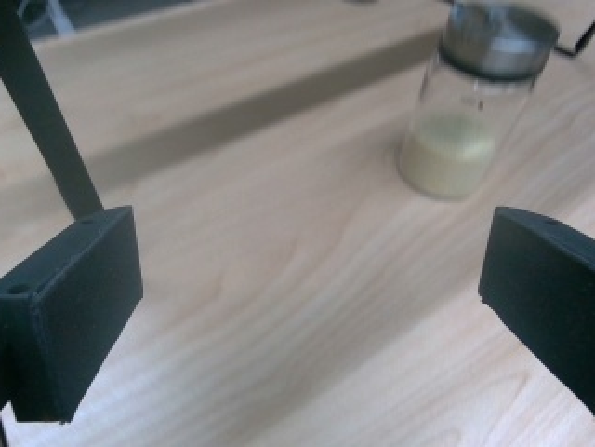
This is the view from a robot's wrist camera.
So how far away from us is the jar at (471, 103) in this picture? Answer: 9.3 inches
Determine the distance from the jar at (471, 103) to the spot at (515, 43). Answer: 1.4 inches
Let me know the depth of the spot at (391, 278). Answer: 10.1 inches
